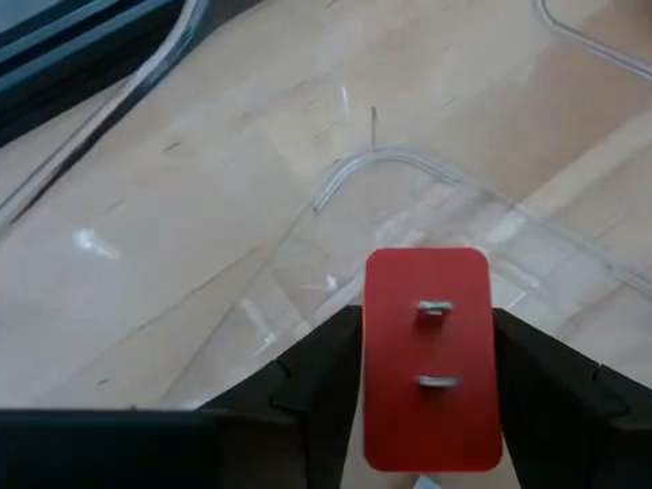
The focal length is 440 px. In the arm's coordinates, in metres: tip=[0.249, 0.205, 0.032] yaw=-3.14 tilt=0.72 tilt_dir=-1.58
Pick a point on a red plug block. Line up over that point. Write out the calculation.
Red plug block: pixel (432, 356)
Where the gripper would land: (420, 325)
Error right in the image ≈ 0.000 m
Error up in the image ≈ -0.010 m
Image right, in the arm's axes = (cos(yaw), sin(yaw)) = (cos(-3.14), sin(-3.14)) = (-1.000, -0.002)
Image up, in the arm's axes = (-sin(yaw), cos(yaw)) = (0.002, -1.000)
Move = error right × image right + error up × image up = 0.000 × (-1.000, -0.002) + (-0.010) × (0.002, -1.000) = (0.000, 0.010) m
Goal = tip + move = (0.249, 0.205) + (0.000, 0.010) = (0.249, 0.215) m
Distance to move = √(0.000² + 0.010²) = 0.010 m
Lined up before the move (within 0.02 m)? 0.010 < 0.02, so yes
